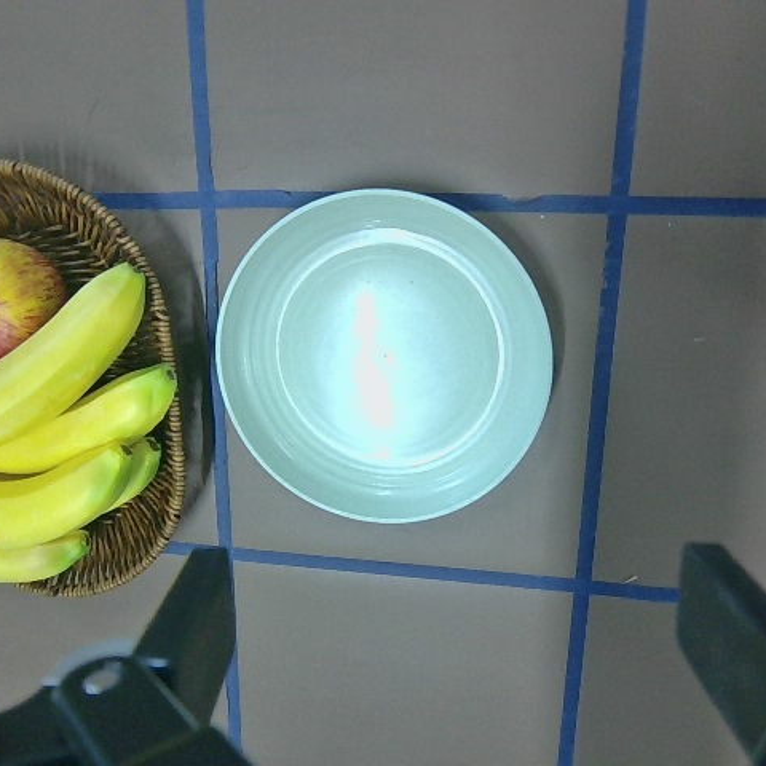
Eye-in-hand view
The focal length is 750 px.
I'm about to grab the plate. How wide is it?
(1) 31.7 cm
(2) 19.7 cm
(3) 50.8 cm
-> (2) 19.7 cm
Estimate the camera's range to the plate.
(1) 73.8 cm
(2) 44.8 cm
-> (2) 44.8 cm
